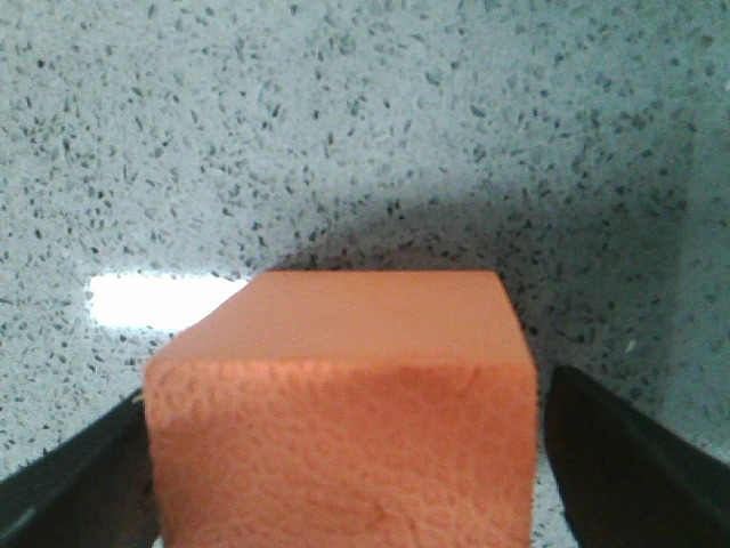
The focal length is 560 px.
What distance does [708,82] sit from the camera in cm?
12.6

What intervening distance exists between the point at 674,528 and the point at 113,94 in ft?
0.484

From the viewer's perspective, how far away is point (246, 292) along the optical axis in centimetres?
12.4

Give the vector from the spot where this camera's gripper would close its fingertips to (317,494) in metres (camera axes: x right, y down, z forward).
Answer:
(-0.010, 0.004, -0.029)

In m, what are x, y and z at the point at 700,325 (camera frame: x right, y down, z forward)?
(0.081, 0.016, 0.136)

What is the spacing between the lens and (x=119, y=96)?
5.68 inches

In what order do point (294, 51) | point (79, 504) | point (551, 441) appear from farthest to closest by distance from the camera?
point (294, 51) → point (551, 441) → point (79, 504)

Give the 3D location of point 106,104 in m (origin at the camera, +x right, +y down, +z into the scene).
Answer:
(-0.065, -0.040, 0.145)

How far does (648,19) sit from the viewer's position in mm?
126

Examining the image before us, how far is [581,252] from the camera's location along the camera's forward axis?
137 mm

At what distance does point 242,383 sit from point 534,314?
0.082 meters

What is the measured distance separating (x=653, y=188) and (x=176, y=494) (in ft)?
0.390

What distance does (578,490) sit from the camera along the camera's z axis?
0.102 m

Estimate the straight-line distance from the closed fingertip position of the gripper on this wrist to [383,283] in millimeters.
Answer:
29

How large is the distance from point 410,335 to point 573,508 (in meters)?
0.047

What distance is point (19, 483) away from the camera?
0.076 m

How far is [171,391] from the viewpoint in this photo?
0.286ft

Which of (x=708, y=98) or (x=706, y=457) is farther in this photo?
(x=708, y=98)

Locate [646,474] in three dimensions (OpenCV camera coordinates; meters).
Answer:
(0.040, 0.030, 0.081)

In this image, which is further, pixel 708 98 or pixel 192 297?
pixel 192 297

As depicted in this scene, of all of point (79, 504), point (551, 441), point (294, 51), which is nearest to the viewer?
point (79, 504)

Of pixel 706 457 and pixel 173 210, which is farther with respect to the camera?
pixel 173 210

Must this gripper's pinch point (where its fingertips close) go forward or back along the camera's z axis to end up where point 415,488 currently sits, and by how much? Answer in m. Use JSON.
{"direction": "back", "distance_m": 0.031}

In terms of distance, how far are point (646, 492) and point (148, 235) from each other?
12.6cm

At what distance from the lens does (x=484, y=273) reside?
0.451 feet

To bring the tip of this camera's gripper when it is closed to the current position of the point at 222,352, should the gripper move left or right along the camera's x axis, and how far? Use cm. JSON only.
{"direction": "left", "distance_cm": 2.5}

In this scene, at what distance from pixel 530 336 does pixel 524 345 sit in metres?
0.057
